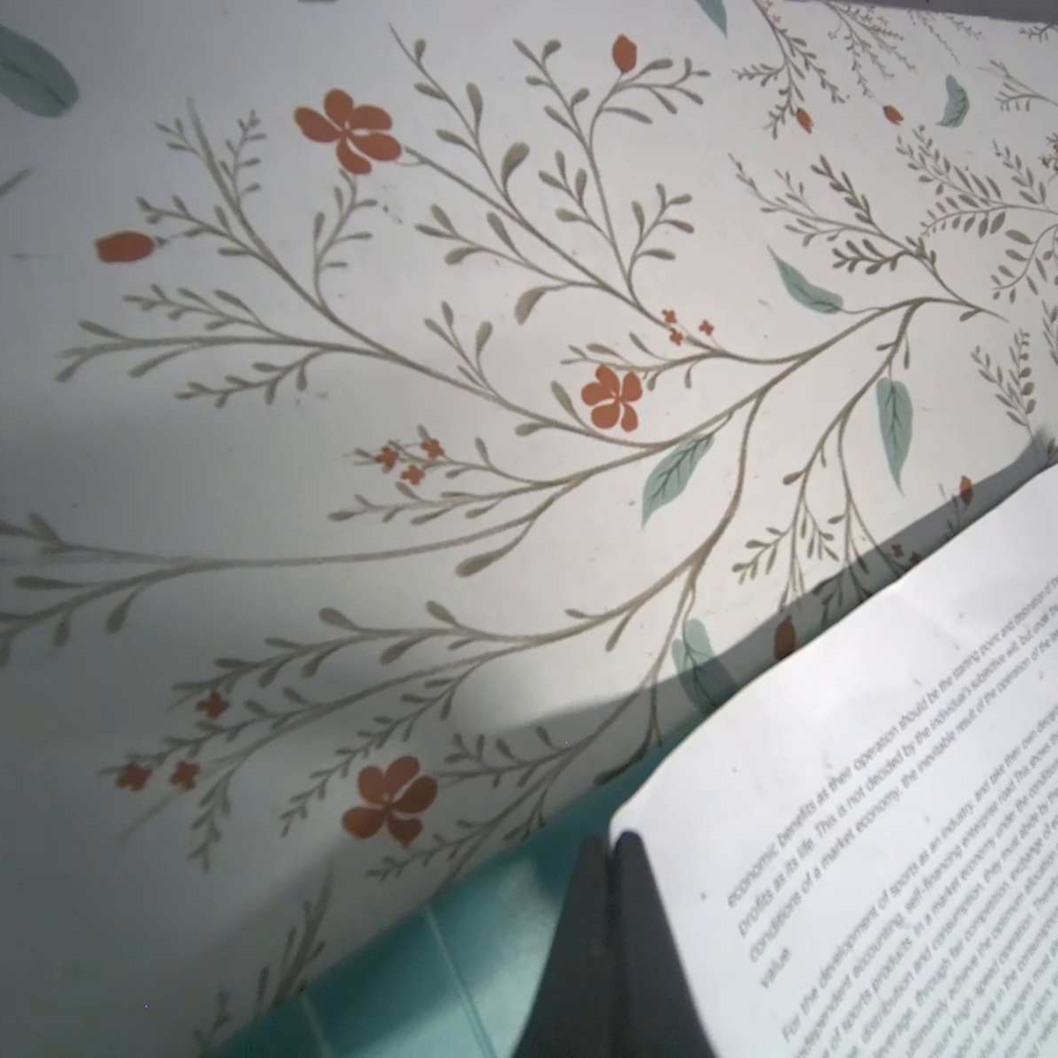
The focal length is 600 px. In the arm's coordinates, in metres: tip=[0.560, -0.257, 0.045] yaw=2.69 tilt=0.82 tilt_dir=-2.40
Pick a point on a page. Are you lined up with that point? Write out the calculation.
Page: at (952, 872)
Where the gripper would land if it went straight down: (563, 846)
Error right in the image ≈ 0.100 m
Error up in the image ≈ -0.012 m
Image right, in the arm's axes = (cos(yaw), sin(yaw)) = (cos(2.69), sin(2.69)) = (-0.900, 0.436)
Image up, in the arm's axes = (-sin(yaw), cos(yaw)) = (-0.436, -0.900)
Move = error right · image right + error up · image up = 0.100 · (-0.900, 0.436) + (-0.012) · (-0.436, -0.900) = (-0.085, 0.054) m
Target = tip + move = (0.560, -0.257) + (-0.085, 0.054) = (0.475, -0.203) m
Length of the move = √((-0.085)² + 0.054²) = 0.101 m
Lined up (within 0.02 m)? 0.101 ≥ 0.02, so no
